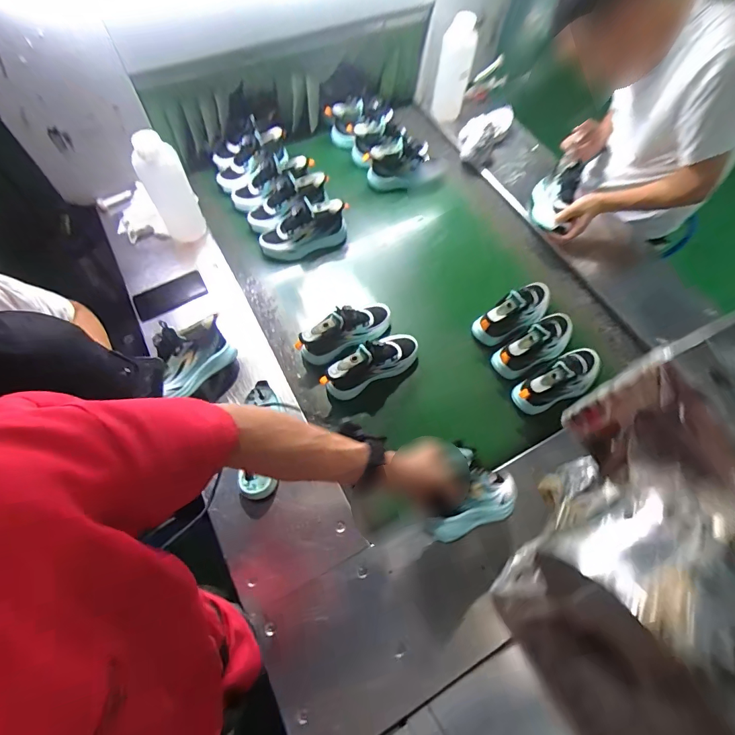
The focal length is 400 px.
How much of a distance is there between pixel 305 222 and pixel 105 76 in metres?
0.520

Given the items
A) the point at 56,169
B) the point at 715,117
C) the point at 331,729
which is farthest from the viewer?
the point at 56,169

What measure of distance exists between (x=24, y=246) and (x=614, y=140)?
6.812 ft

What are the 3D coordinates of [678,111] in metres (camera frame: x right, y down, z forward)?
(0.689, -0.568, 0.887)

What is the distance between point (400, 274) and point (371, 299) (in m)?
0.111

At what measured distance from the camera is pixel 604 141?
1.127m

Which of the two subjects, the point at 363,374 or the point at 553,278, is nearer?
the point at 363,374

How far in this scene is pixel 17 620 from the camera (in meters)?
0.167

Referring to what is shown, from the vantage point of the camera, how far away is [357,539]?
72.6cm

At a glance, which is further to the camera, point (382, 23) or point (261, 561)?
point (382, 23)

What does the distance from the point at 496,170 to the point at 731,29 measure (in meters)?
0.522

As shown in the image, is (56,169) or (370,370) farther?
(56,169)

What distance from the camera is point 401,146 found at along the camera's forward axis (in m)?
1.074

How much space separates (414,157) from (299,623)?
1130 millimetres

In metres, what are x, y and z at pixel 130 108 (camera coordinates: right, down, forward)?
(-0.565, -0.618, 0.954)

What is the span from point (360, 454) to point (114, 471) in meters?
0.301

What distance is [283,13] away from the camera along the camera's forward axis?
2.983 ft

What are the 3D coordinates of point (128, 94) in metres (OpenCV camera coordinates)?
(-0.554, -0.634, 0.928)

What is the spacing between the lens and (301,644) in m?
0.668

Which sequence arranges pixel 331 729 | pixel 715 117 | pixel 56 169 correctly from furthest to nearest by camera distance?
pixel 56 169, pixel 715 117, pixel 331 729

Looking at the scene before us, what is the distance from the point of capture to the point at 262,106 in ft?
3.672

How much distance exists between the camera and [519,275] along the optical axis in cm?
104.5

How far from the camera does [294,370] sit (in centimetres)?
88.9
